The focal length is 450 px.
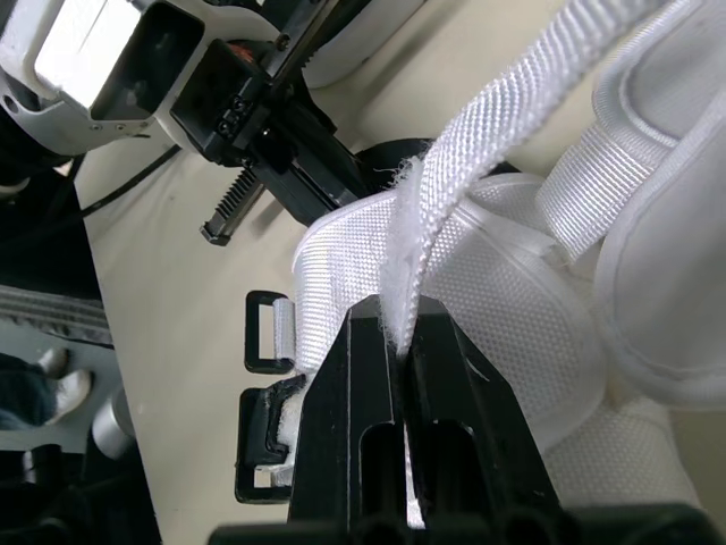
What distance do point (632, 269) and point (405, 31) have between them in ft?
0.514

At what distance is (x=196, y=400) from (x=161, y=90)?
0.141m

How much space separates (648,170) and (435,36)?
0.396ft

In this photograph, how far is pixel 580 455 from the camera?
9.3 cm

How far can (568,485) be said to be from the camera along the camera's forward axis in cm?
9.0

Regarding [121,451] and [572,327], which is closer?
[572,327]

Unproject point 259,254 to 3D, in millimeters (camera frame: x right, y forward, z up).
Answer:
(-53, 222, 9)

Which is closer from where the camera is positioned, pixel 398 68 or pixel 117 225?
pixel 398 68

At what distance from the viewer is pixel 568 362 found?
9.8 cm

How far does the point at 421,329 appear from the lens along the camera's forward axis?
0.076 m

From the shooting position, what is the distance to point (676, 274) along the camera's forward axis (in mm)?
110

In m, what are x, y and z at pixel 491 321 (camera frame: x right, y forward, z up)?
(0.030, 0.105, -0.011)

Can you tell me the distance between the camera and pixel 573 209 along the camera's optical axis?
0.122 m

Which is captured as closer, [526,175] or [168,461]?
[526,175]

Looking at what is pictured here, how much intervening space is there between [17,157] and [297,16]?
16.8 cm

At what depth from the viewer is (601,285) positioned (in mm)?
107

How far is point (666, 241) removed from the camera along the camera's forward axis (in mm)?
107

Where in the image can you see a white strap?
(500, 112)
